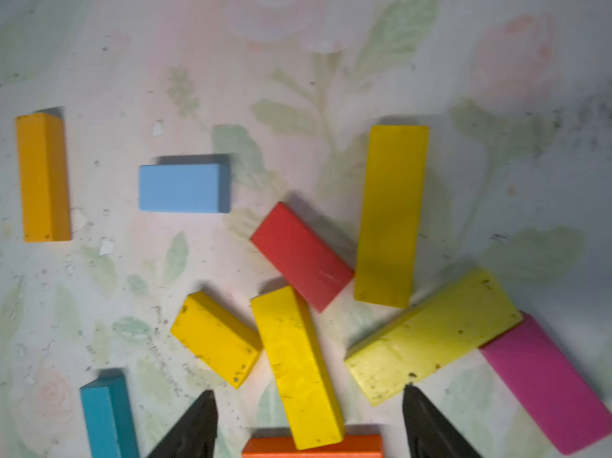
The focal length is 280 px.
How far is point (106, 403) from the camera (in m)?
0.205
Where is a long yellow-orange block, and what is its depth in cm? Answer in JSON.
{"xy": [38, 128], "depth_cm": 20.8}
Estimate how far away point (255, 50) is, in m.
0.178
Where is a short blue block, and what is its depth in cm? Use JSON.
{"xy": [103, 395], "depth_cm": 20.5}
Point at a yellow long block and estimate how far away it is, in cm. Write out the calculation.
Pixel: (469, 312)
Edges: (357, 382), (504, 291)
Size in pixels = sqrt((504 - 357)**2 + (382 - 291)**2) = 173 px
Real size ~ 8.8 cm
Depth = focal length * real size / size in pixels = 280 * 8.8 / 173 = 14.2 cm
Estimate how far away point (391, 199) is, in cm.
14.7
